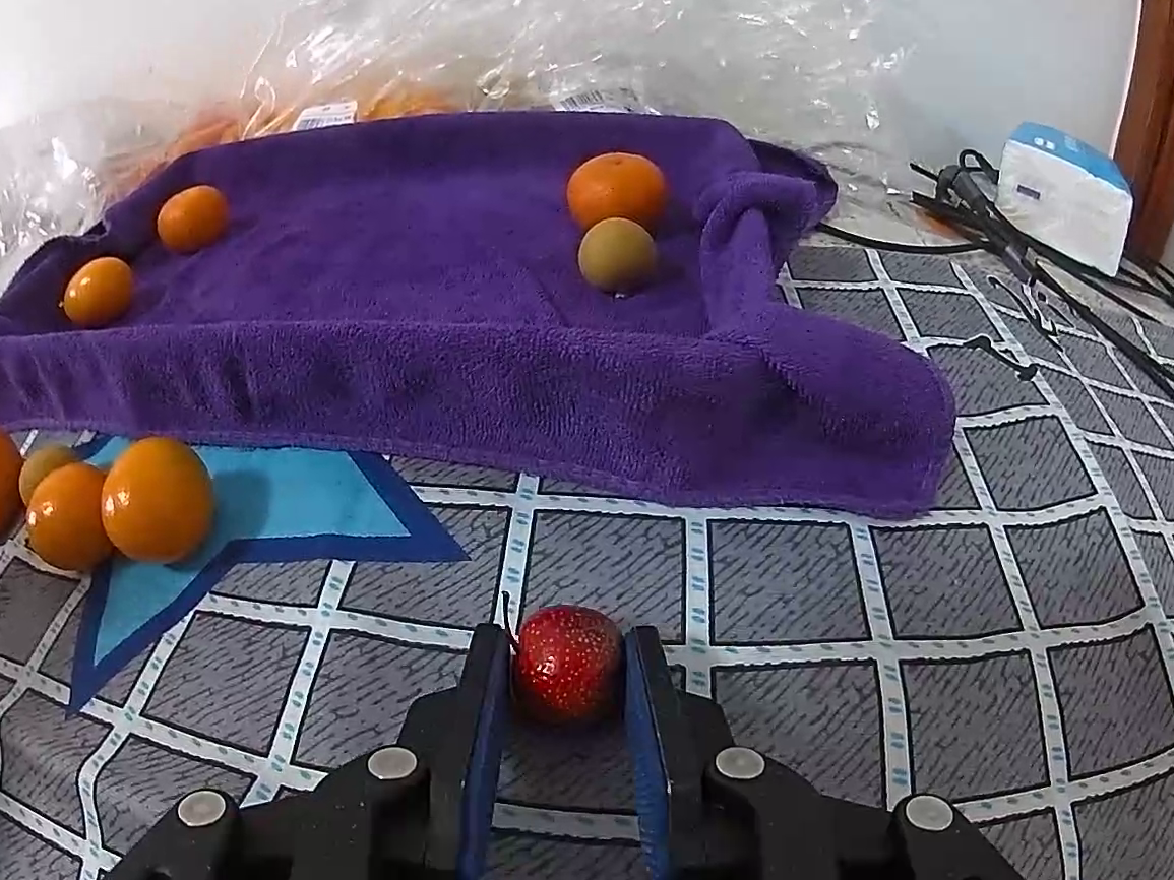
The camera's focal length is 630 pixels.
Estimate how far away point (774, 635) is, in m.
0.130
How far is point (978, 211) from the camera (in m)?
0.269
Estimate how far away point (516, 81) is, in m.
0.318
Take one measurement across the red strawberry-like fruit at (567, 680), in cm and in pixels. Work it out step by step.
Real size ≈ 2.3 cm
Endpoints: (567, 606), (567, 723)
Size in pixels = 723 - 606 = 117 px
